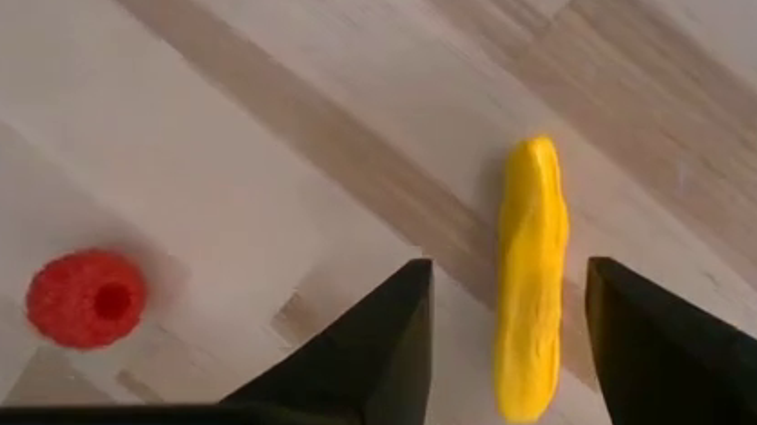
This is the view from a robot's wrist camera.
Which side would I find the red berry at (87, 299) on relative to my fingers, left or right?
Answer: left
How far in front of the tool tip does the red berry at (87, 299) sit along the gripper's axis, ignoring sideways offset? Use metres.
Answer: 0.017m
